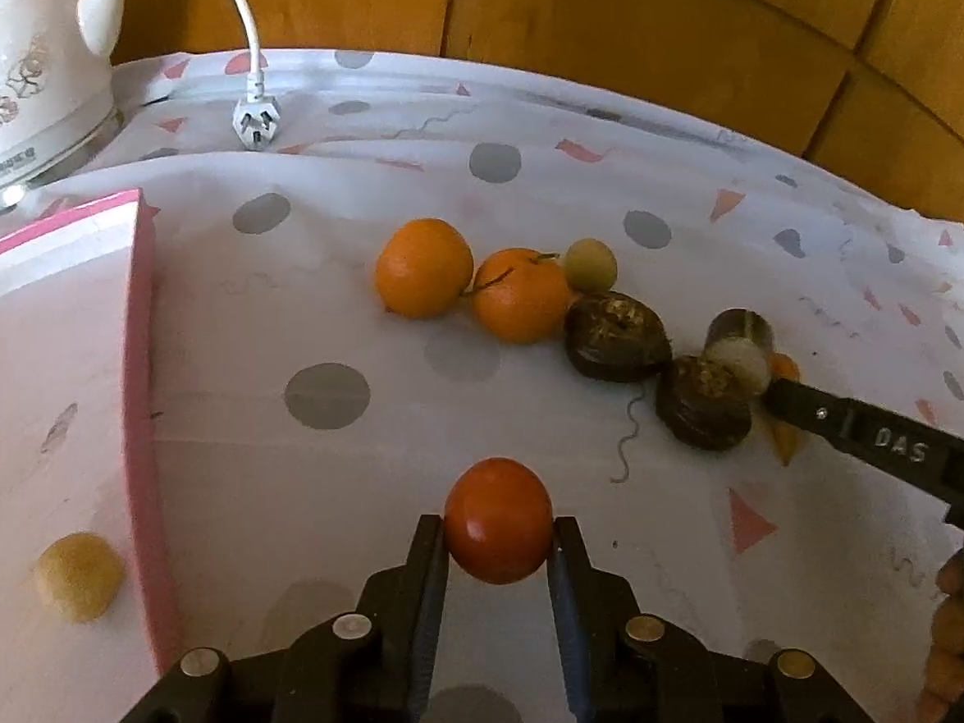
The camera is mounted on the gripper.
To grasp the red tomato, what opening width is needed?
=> approximately 2.5 cm
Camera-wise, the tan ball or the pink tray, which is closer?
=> the tan ball
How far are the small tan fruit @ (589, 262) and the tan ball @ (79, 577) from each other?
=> approximately 23.1 cm
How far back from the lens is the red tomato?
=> approximately 10.7 cm
